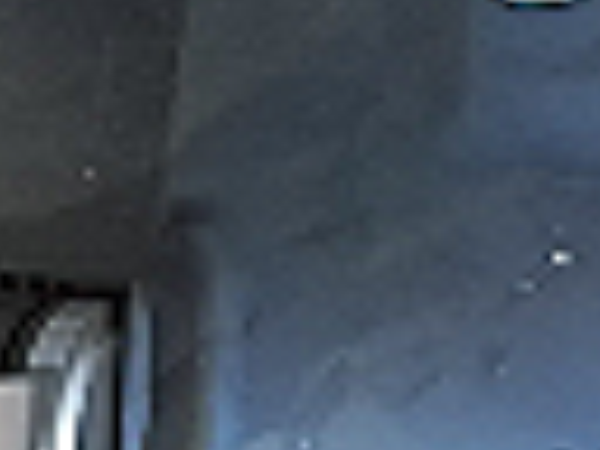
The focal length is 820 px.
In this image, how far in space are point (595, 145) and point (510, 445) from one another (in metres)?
0.141

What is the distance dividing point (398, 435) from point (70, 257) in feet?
0.658

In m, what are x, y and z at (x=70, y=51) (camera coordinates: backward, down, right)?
(-0.504, -0.111, -0.145)

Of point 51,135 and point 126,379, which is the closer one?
point 126,379

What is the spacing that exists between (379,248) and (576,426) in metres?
0.111

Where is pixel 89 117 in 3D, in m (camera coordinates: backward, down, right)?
(-0.489, -0.066, -0.128)

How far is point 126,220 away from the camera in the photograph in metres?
0.468

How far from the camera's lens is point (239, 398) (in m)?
0.414

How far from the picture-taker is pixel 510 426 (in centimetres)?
40.0

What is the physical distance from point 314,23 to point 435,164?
9.9 centimetres

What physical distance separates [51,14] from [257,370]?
27.1cm

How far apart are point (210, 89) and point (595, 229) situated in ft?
0.642

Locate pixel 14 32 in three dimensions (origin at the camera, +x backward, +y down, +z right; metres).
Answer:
(-0.515, -0.128, -0.188)

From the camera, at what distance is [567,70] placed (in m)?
0.422

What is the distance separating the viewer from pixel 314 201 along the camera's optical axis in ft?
1.406

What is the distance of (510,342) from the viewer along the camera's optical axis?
0.406 meters

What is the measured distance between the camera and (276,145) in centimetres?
43.7

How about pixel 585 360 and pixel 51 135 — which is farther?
pixel 51 135

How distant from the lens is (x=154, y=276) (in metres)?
0.429

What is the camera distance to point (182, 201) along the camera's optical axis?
1.436 feet

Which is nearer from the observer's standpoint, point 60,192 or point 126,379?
point 126,379
